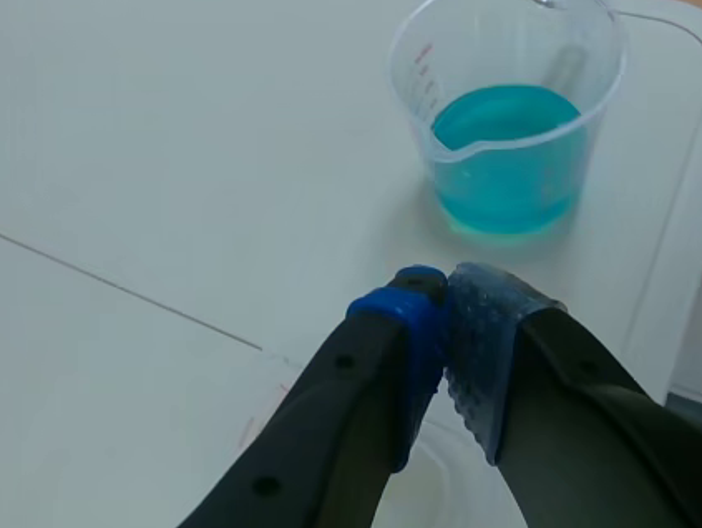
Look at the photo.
I want the one farther from the camera, the spot at [389, 238] or the spot at [692, 289].

the spot at [389, 238]

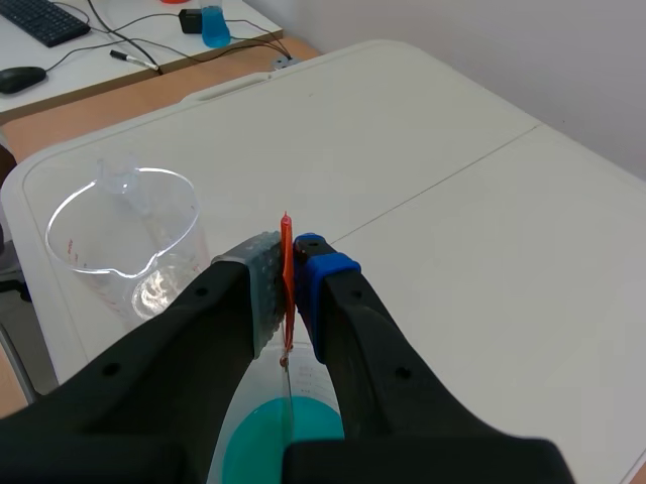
I want the one farther from the camera, the spot at [351, 33] or the spot at [561, 333].

the spot at [351, 33]

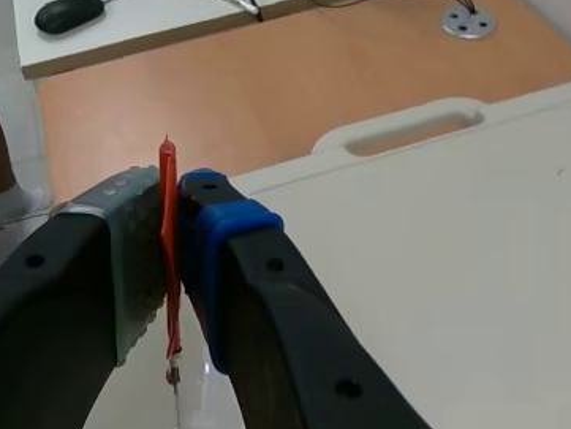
I want the one farther from the camera, the spot at [506, 371] or the spot at [383, 138].

the spot at [383, 138]

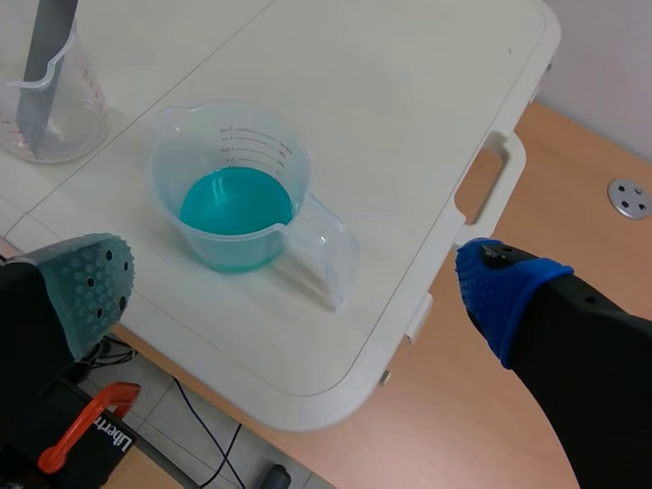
I want the one farther from the camera, the spot at [46, 350] or the spot at [0, 223].

the spot at [0, 223]

